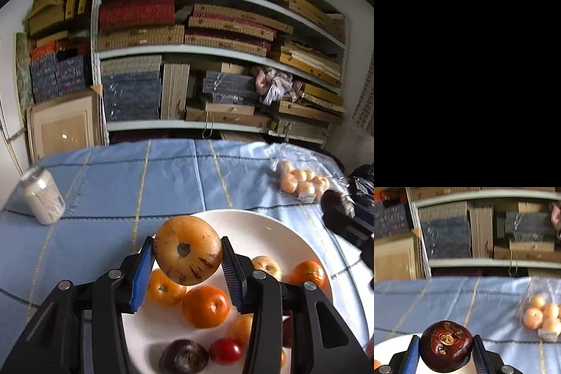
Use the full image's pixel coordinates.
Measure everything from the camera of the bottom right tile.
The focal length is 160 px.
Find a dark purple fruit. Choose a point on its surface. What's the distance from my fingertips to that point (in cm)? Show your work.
Where the fingertips would meet: pixel (446, 344), depth ≈ 12.9 cm
Dark purple fruit: pixel (446, 346), depth ≈ 10.8 cm
Ahead = object depth - fingertip depth = 10.8 - 12.9 = -2.1 cm
Right of the fingertips ≈ -0.1 cm
Down from the fingertips ≈ -0.4 cm
Distance = √(ahead² + right² + down²) = √((-2.1)² + (-0.1)² + (-0.4)²) = 2.1 cm
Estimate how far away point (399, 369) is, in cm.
7.9
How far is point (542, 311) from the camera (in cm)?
28.6
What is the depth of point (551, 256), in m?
0.953
